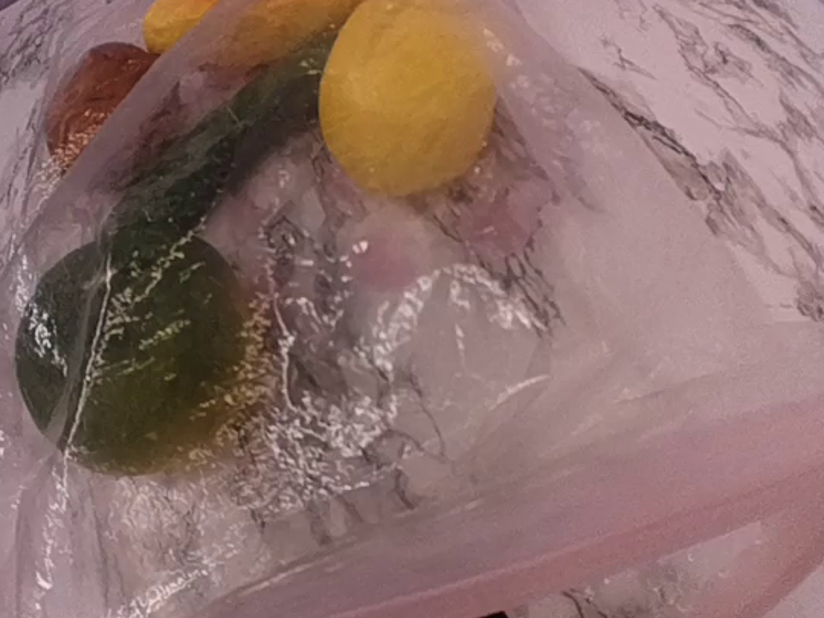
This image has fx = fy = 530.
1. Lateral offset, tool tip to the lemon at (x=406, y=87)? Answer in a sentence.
The side-to-side move that centers the gripper on the lemon at (x=406, y=87) is 1.4 cm to the right.
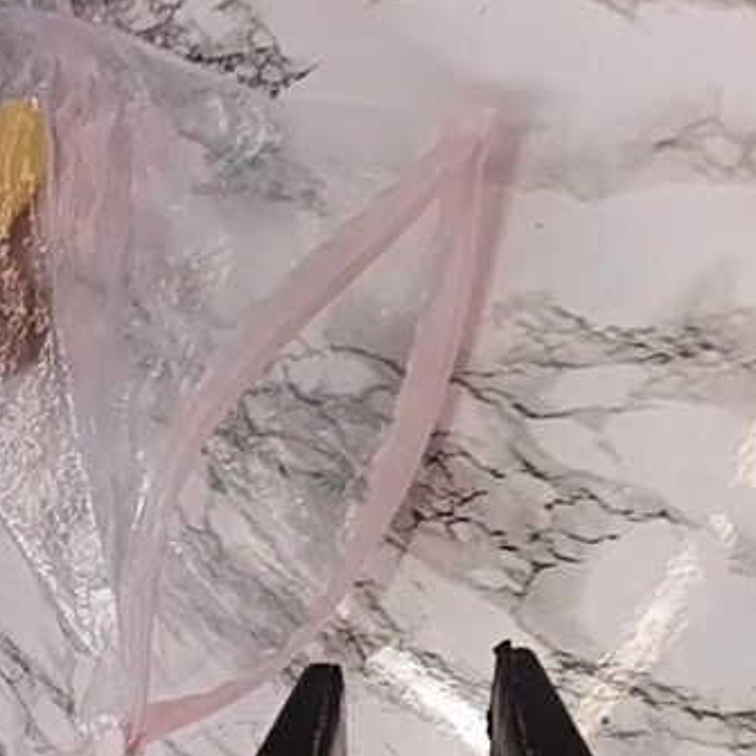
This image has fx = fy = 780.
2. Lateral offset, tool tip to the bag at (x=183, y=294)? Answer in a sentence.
The side-to-side move that centers the gripper on the bag at (x=183, y=294) is 8.5 cm to the left.
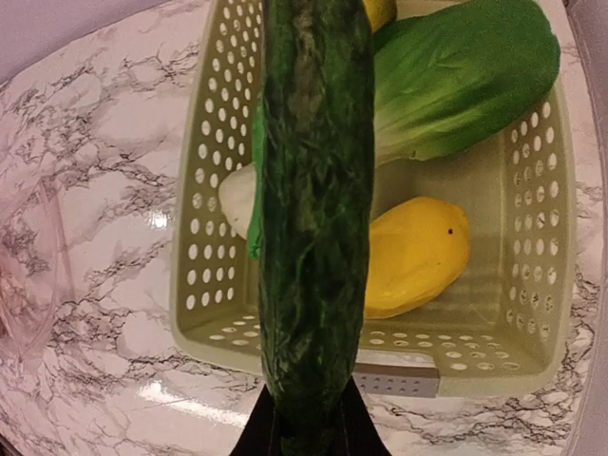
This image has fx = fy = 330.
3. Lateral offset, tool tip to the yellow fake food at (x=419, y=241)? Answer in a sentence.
The side-to-side move that centers the gripper on the yellow fake food at (x=419, y=241) is 6.1 cm to the right.
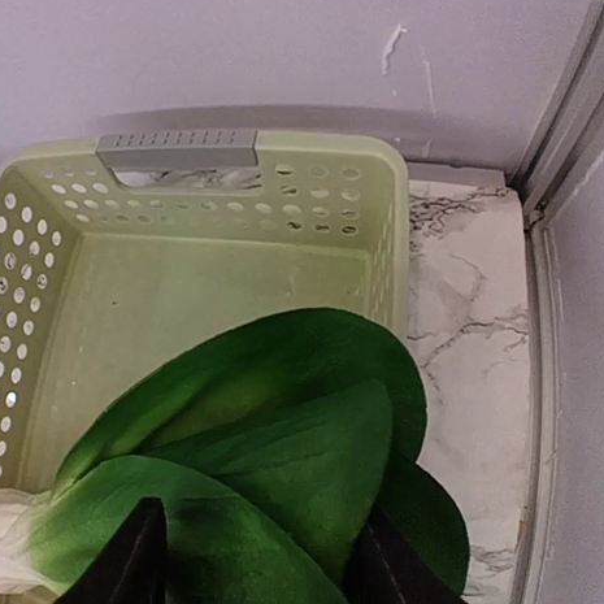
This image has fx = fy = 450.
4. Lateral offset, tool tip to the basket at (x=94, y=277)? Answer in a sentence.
The side-to-side move that centers the gripper on the basket at (x=94, y=277) is 9.6 cm to the left.
